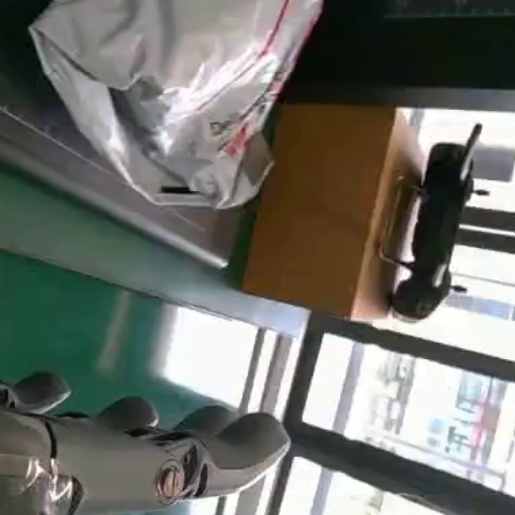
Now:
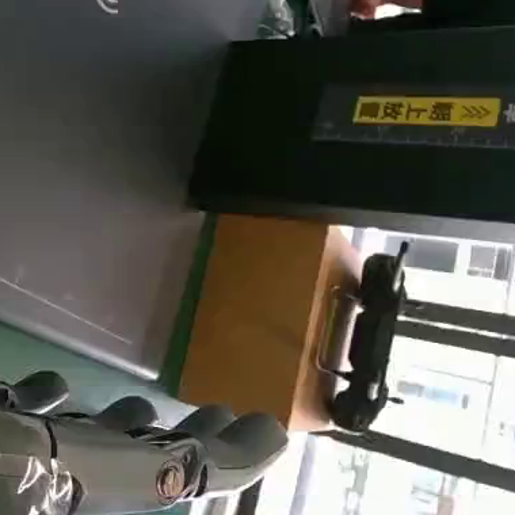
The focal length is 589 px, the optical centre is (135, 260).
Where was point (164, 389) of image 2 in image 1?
[229, 281]
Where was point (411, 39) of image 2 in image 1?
out of view
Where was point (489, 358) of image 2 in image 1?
out of view
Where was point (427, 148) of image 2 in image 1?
[509, 19]
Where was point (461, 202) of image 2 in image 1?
out of view
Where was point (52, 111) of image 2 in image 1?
out of view
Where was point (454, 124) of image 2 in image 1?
out of view
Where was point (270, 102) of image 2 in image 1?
out of view
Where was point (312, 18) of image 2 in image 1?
out of view
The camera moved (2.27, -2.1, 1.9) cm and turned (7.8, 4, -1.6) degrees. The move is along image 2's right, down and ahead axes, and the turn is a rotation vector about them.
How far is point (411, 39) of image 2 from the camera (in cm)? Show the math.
Match in image 1: out of view, so can't triangulate
Depth by eye: about 42.1 cm
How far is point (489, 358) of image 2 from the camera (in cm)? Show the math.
Match in image 1: out of view, so can't triangulate
Depth by eye: about 270.6 cm
